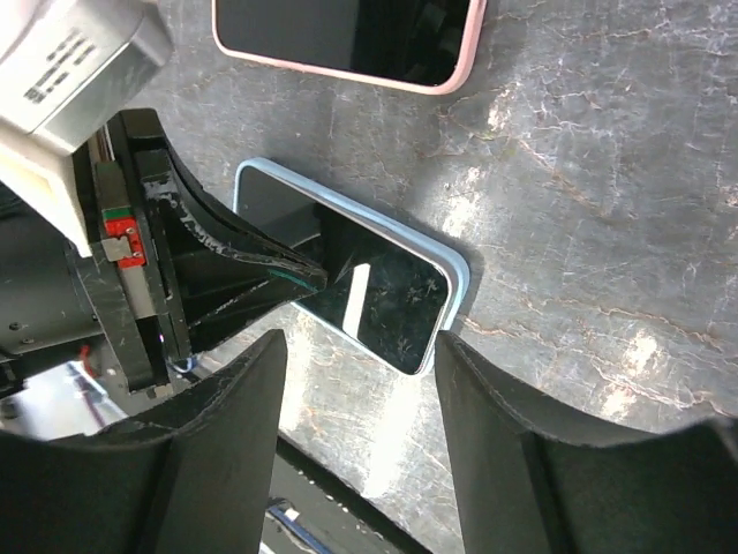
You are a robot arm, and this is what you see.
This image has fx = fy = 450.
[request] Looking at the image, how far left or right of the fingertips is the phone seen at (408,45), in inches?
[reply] Right by 0.8 inches.
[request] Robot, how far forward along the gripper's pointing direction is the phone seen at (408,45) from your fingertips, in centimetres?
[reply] About 11.7 centimetres.
